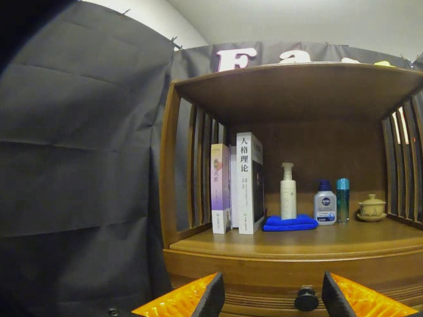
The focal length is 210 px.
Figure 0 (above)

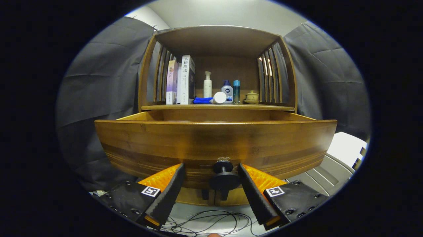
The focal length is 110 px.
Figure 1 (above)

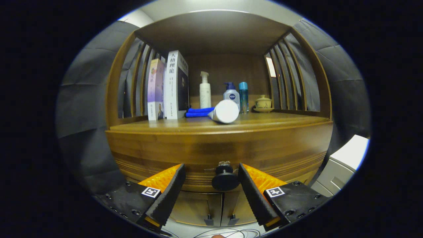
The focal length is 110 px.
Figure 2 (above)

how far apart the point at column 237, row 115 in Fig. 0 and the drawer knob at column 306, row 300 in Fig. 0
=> Around 57.2 cm.
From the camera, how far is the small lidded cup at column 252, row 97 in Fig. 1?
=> Around 53.5 cm.
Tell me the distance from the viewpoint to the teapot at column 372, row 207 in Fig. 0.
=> Around 41.8 cm.
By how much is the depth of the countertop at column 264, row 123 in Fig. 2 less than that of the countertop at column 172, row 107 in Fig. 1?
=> 14.6 cm.
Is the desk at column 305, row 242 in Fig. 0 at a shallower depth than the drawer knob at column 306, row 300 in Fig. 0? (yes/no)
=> No.
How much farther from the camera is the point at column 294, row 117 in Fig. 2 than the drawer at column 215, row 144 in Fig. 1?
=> 8.5 cm.
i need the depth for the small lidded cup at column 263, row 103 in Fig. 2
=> Around 39.5 cm.
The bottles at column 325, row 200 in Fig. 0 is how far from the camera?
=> Around 46.6 cm.
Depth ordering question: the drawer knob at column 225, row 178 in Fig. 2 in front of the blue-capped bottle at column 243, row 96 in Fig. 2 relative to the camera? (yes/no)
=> Yes.
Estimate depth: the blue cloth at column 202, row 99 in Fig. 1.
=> Around 47.4 cm.
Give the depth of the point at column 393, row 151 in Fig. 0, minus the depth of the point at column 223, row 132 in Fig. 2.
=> 31.5 cm.
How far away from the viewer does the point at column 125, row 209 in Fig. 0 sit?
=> Around 84.8 cm.
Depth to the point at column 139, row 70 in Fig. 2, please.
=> Around 26.8 cm.
